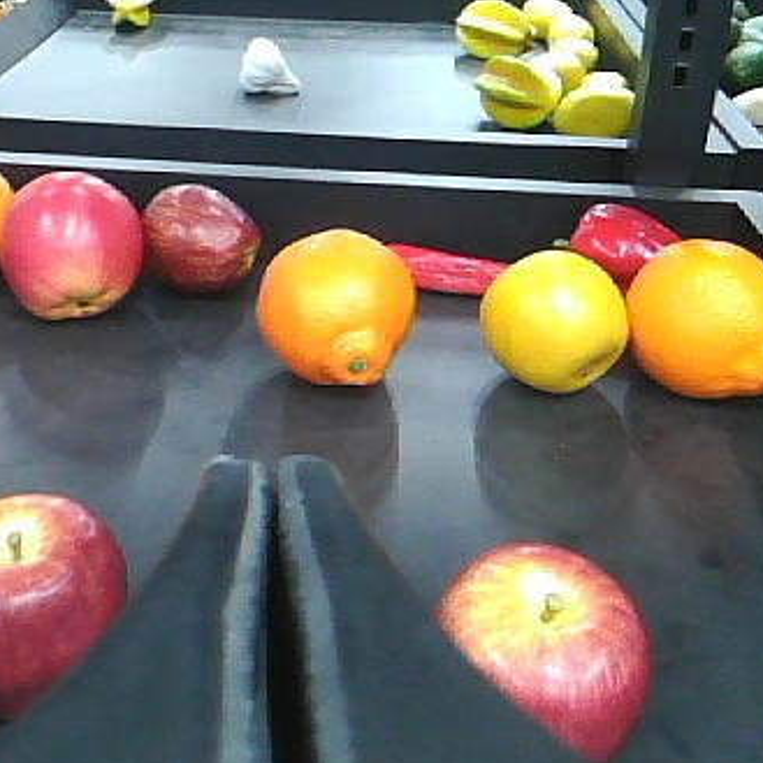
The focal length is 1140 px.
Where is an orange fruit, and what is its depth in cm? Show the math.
Pixel: (337, 295)
Edges: (299, 376), (368, 237)
Size in pixels = √((368 - 299)² + (376 - 237)²) = 155 px
Actual size ≈ 9.2 cm
Depth = focal length · actual size / size in pixels = 1140 · 9.2 / 155 = 67.7 cm
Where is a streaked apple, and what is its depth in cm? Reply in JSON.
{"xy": [534, 613], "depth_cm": 40.8}
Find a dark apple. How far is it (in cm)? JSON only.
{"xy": [24, 585], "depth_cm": 42.1}
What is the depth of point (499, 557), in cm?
43.4
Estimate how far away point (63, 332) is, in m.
0.75
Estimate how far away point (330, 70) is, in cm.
137.8
